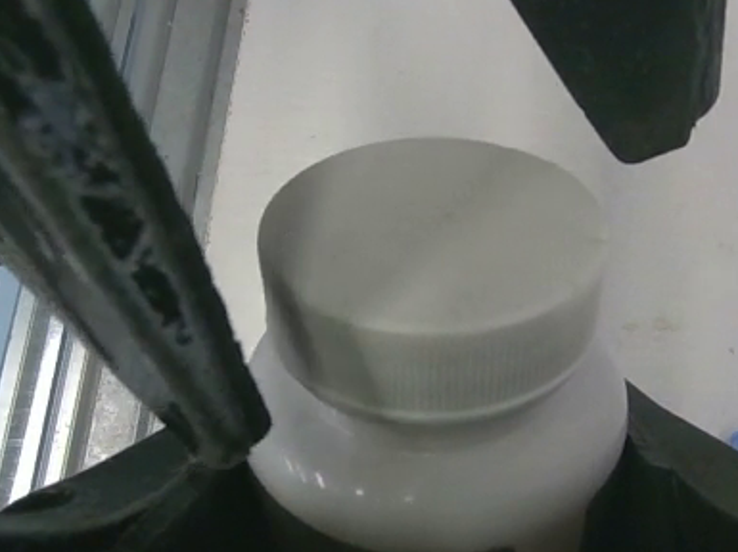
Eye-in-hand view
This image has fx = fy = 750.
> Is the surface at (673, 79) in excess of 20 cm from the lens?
nope
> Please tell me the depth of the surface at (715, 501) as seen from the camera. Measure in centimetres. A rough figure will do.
Approximately 7 cm.
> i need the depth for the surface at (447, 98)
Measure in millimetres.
Depth: 340 mm.
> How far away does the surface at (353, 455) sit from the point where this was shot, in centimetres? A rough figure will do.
Looks like 8 cm.
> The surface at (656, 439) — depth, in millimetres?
It's 92 mm away.
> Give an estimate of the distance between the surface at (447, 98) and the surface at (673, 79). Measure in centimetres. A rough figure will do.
It comes to 25 cm.
